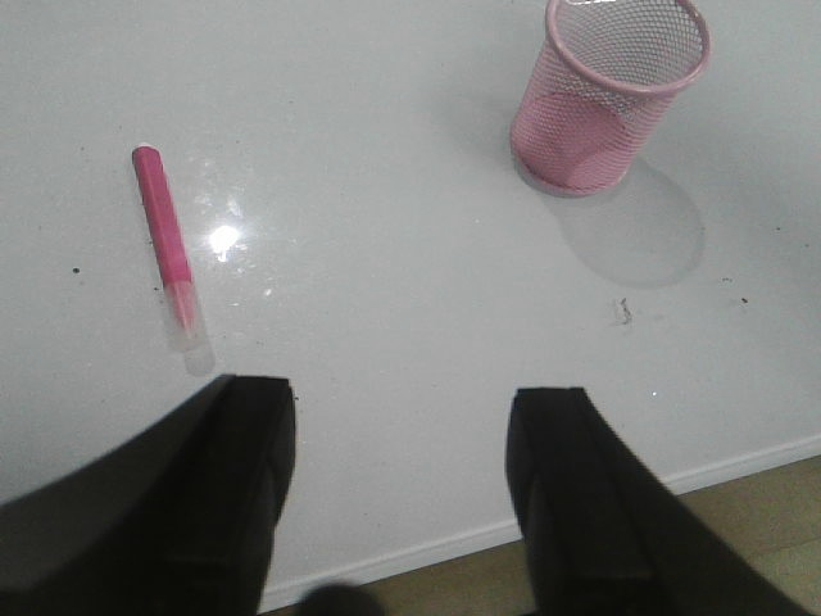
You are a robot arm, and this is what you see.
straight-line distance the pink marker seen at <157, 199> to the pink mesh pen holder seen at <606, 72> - 0.276 m
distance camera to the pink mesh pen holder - 0.380 m
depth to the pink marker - 0.366 m
